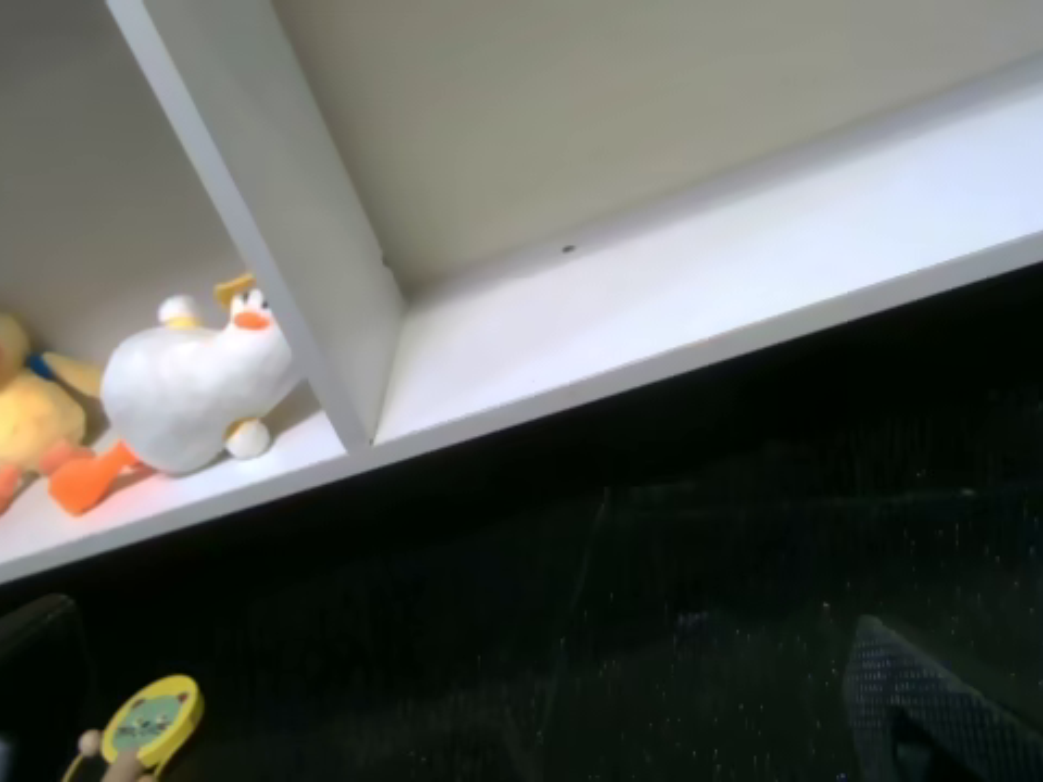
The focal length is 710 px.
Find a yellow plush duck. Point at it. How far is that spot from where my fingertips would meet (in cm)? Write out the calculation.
Where the fingertips would meet: at (428, 616), depth ≈ 9.9 cm
Yellow plush duck: at (18, 405), depth ≈ 44.5 cm
Forward = object depth − fingertip depth = 44.5 − 9.9 = 34.6 cm
Right of the fingertips ≈ -25.7 cm
Down from the fingertips ≈ -2.6 cm
Straight-line distance = √(forward² + right² + down²) = √(34.6² + (-25.7)² + (-2.6)²) = 43.2 cm
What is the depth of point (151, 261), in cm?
45.0
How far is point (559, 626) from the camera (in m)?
0.310
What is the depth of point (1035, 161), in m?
0.303
